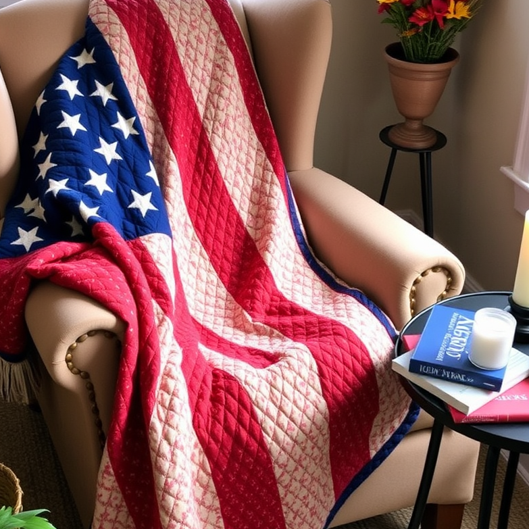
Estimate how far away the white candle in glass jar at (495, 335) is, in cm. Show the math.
Opposite edges: (496, 308), (486, 369)
True span ≈ 9.6 cm
Span in pixels = √((496 − 486)² + (369 − 308)²) = 62 px
Focal length ≈ 900 px
Distance from the camera = focal length × true span / span in pixels = 900 × 9.6 / 62 = 139.4 cm
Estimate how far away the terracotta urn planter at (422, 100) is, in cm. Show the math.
Opposite edges: (397, 43), (397, 145)
True span ≈ 27.1 cm
Span in pixels = 145 − 43 = 102 px
Distance from the camera = focal length × true span / span in pixels = 900 × 27.1 / 102 = 239.1 cm
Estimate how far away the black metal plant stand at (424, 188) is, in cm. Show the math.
Opposite edges: (439, 131), (425, 233)
True span ≈ 27.7 cm
Span in pixels = √((439 − 425)² + (233 − 131)²) = 103 px
Distance from the camera = focal length × true span / span in pixels = 900 × 27.7 / 103 = 242.0 cm
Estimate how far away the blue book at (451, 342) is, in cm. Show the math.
Opposite edges: (414, 349), (505, 370)
True span ≈ 14.9 cm
Span in pixels = √((505 − 414)² + (370 − 349)²) = 93 px
Distance from the camera = focal length × true span / span in pixels = 900 × 14.9 / 93 = 144.2 cm
